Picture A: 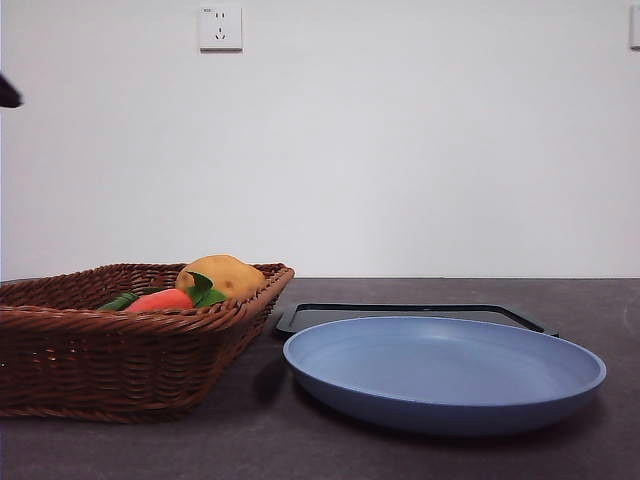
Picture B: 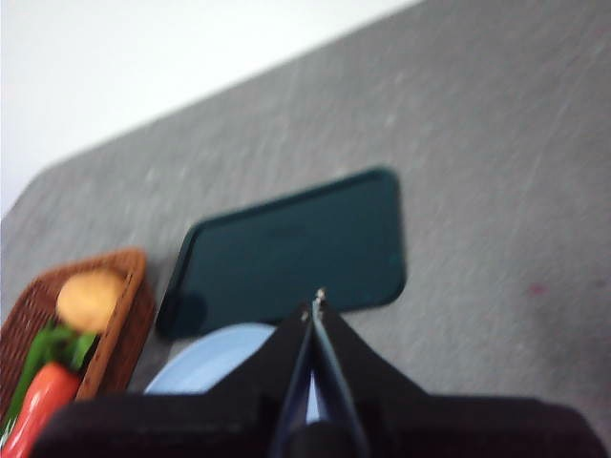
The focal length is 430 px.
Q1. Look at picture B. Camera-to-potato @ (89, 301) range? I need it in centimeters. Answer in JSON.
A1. {"answer_cm": 42.6}

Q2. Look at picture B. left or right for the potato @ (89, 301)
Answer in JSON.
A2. {"answer": "left"}

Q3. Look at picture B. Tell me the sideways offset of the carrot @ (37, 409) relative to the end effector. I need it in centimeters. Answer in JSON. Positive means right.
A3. {"right_cm": -24.9}

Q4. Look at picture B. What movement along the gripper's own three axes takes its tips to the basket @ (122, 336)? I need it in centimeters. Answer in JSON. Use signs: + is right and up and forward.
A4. {"right_cm": -18.0, "up_cm": -17.2, "forward_cm": 24.0}

